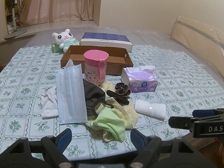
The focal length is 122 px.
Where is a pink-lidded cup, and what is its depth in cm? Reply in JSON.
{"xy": [95, 67], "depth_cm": 42.0}
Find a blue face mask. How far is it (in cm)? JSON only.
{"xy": [70, 95], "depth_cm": 35.9}
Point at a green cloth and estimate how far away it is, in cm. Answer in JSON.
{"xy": [110, 123], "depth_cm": 32.0}
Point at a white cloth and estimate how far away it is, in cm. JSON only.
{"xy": [48, 104], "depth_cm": 38.7}
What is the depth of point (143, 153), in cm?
7.3
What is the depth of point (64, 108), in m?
0.364
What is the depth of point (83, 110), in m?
0.350
